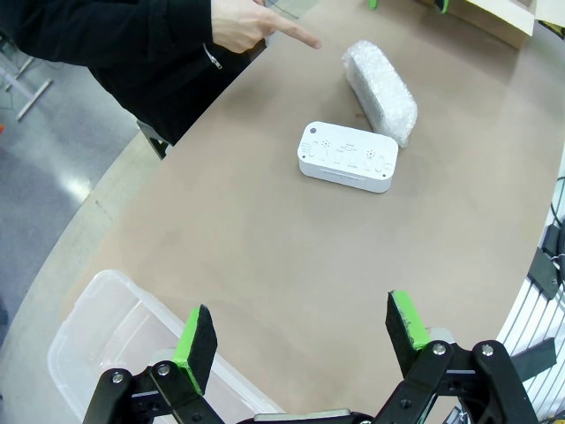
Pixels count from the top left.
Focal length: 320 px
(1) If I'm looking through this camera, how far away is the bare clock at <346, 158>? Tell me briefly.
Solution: The bare clock at <346, 158> has a depth from the camera of 42.3 cm.
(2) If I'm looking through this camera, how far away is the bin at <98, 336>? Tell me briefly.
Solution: The bin at <98, 336> has a depth from the camera of 40.1 cm.
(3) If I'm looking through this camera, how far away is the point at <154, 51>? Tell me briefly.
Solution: The point at <154, 51> has a depth from the camera of 39.2 cm.
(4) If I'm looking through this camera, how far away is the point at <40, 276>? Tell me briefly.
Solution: The point at <40, 276> has a depth from the camera of 148.8 cm.
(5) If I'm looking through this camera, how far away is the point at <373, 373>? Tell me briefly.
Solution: The point at <373, 373> has a depth from the camera of 37.4 cm.
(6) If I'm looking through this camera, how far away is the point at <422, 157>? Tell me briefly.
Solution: The point at <422, 157> has a depth from the camera of 45.5 cm.
